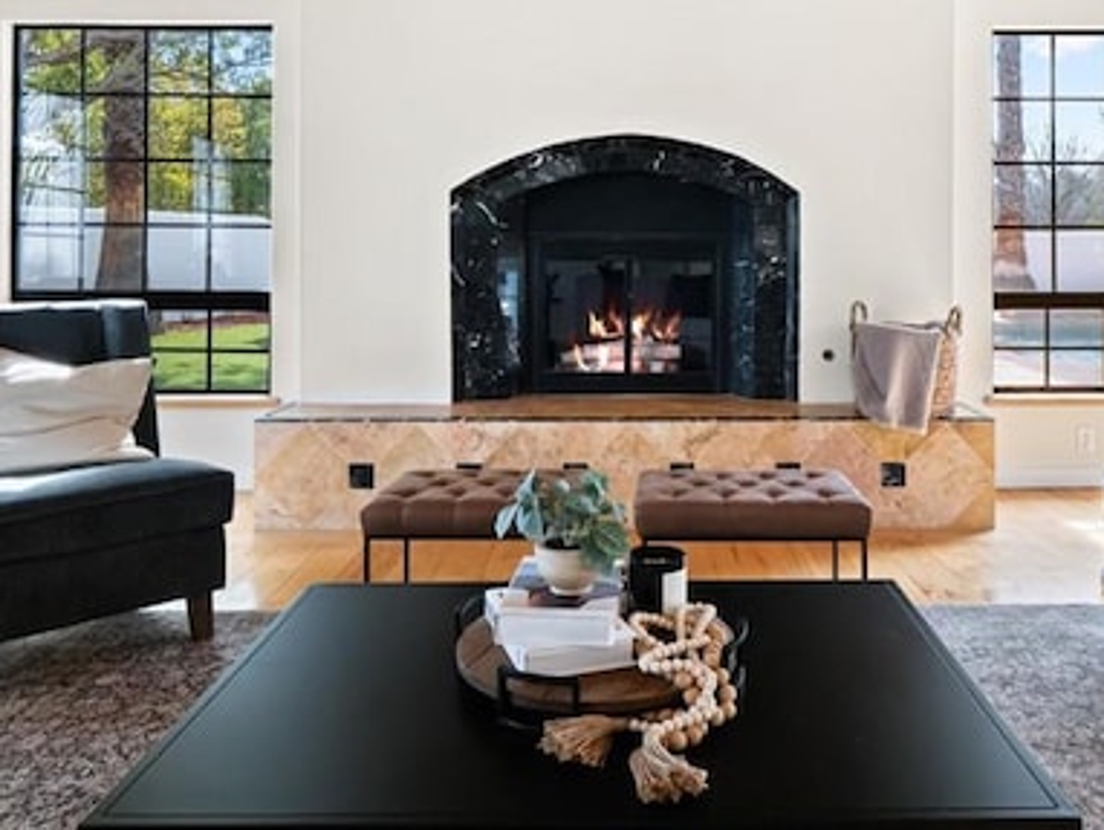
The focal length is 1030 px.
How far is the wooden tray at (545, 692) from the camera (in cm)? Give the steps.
Edge pixels: (456, 638), (675, 705)
True size ~ 35.2 cm
Size in pixels = sqrt((675 - 456)**2 + (705 - 638)**2) = 229 px
Depth = focal length * true size / size in pixels = 1030 * 35.2 / 229 = 158.3 cm
